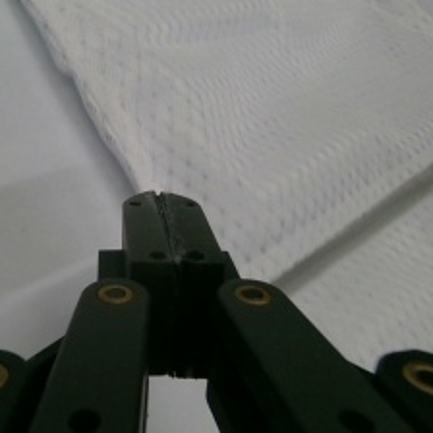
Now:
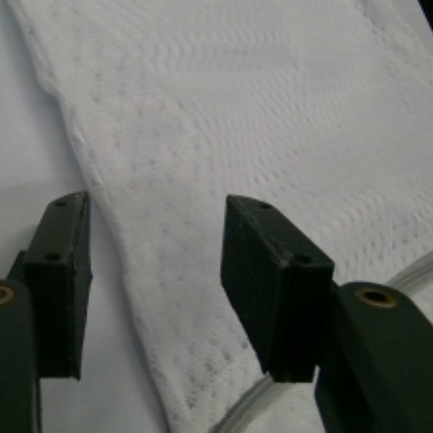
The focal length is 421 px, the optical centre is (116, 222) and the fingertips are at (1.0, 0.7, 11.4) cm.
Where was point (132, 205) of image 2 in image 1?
[140, 152]
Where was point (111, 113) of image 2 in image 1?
[115, 81]
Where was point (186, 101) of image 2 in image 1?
[181, 68]
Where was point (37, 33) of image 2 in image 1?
[50, 27]
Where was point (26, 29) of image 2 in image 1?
[40, 25]
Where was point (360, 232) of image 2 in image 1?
[345, 161]
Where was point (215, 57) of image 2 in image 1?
[201, 28]
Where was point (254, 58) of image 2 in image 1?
[237, 25]
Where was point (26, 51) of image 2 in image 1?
[43, 42]
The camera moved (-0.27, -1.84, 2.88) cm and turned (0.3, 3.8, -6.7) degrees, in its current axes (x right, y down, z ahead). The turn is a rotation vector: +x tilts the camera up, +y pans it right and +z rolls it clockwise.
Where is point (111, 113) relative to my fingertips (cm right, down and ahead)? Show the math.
Same point in image 1: (115, 81)
Lens distortion: small
Corrected for the turn = (115, 81) rotated by (-0.3, -3.8, 6.7) degrees = (103, 83)
Shift in y = 83 - 113 = -30 px
Pixels from centre = 83 - 222 = -139 px
Depth = (focal length * move down - pixels from centre * move ahead) / shift = (421 * (-1.84) - (-139) * 2.88) / (-30) = (-774.64 - (-400.32)) / (-30) = -374.32 / (-30) = 12.5 cm
Right of the camera = (x - centre x) * depth / focal length = (111 - 116) * 12.5 / 421 = -0.1 cm
Down from the camera = (y - centre y) * depth / focal length = (113 - 222) * 12.5 / 421 = -3.2 cm
Offset = (right, down, depth) - fingertips = (-0.1, -3.2, 12.5) - (1.0, 0.7, 11.4) = (-1.1, -3.9, 1.1) cm
Between the fingers? no
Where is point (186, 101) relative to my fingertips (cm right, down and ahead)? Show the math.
Same point in image 1: (181, 68)
Lens distortion: small
Corrected for the turn = (181, 68) rotated by (-0.3, -3.8, 6.7) degrees = (170, 79)
Shift in y = 79 - 101 = -22 px
Pixels from centre = 79 - 222 = -143 px
Depth = (focal length * move down - pixels from centre * move ahead) / shift = (421 * (-1.84) - (-143) * 2.88) / (-22) = (-774.64 - (-411.84)) / (-22) = -362.8 / (-22) = 16.5 cm
Right of the camera = (x - centre x) * depth / focal length = (186 - 116) * 16.5 / 421 = 2.7 cm
Down from the camera = (y - centre y) * depth / focal length = (101 - 222) * 16.5 / 421 = -4.7 cm
Offset = (right, down, depth) - fingertips = (2.7, -4.7, 16.5) - (1.0, 0.7, 11.4) = (1.7, -5.4, 5.1) cm
Between the fingers? no
